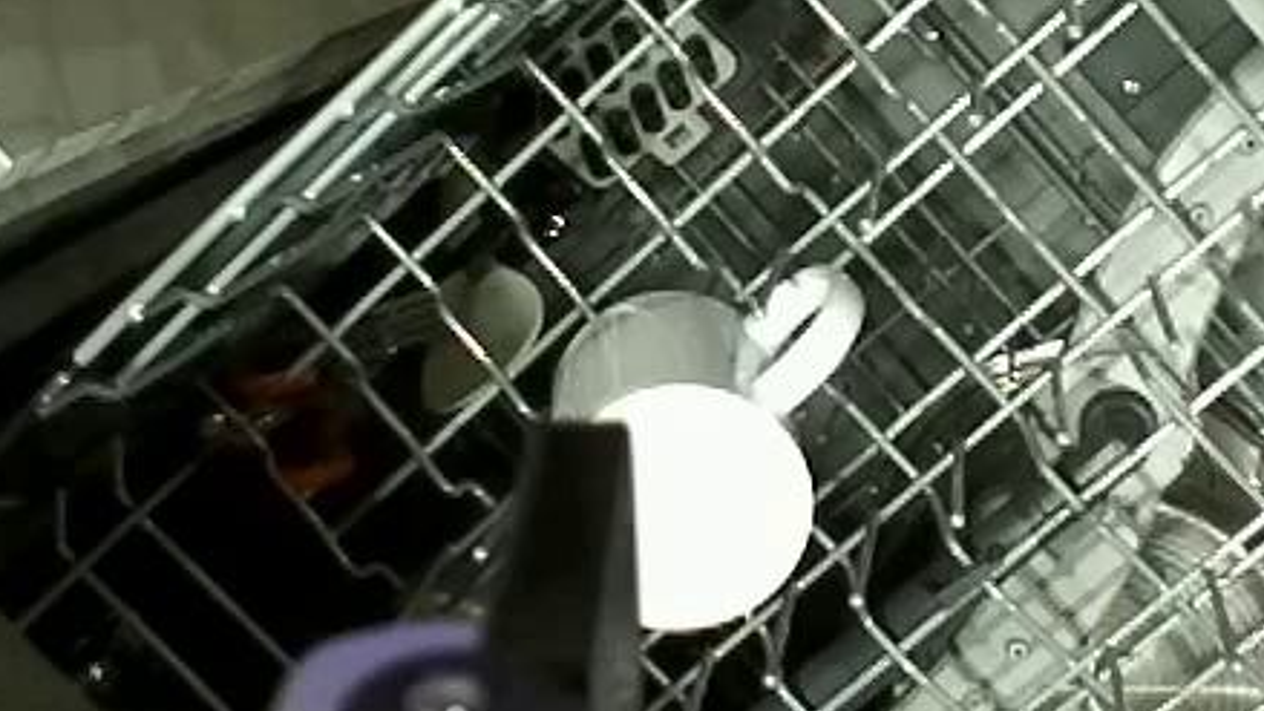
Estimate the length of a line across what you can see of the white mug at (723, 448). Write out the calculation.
Real size ≈ 10.8 cm
Edge pixels: (698, 295), (750, 610)
Size in the image = sqrt((750 - 698)^2 + (610 - 295)^2) = 319 px
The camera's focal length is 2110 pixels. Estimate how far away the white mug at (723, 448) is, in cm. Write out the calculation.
Depth = focal length * real size / size in the image = 2110 * 10.8 / 319 = 71.4 cm
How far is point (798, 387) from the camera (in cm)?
66.0
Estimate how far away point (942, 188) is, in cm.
75.7
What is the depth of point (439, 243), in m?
0.758
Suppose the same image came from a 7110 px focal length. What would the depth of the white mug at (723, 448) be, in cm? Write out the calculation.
Depth = focal length * real size / size in the image = 7110 * 10.8 / 319 = 240.7 cm
